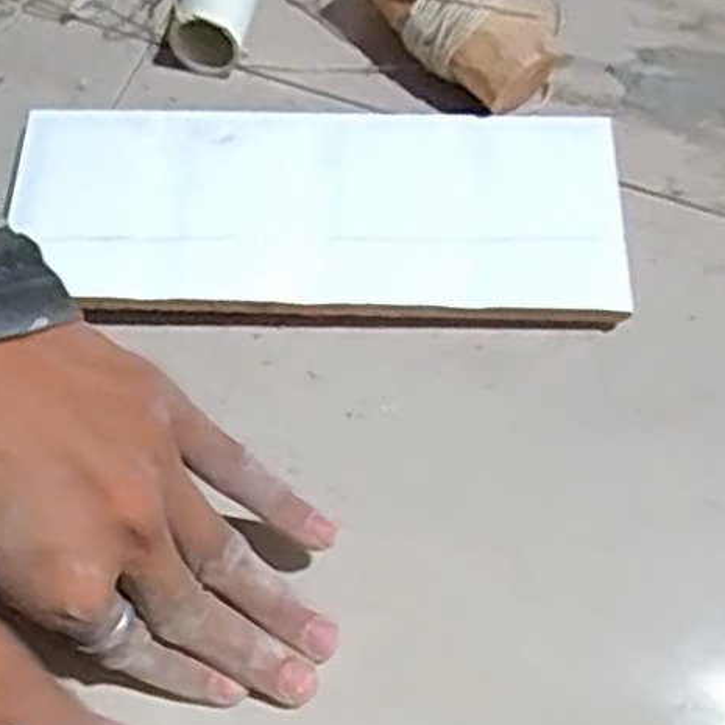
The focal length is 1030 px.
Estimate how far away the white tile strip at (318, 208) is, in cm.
42.0
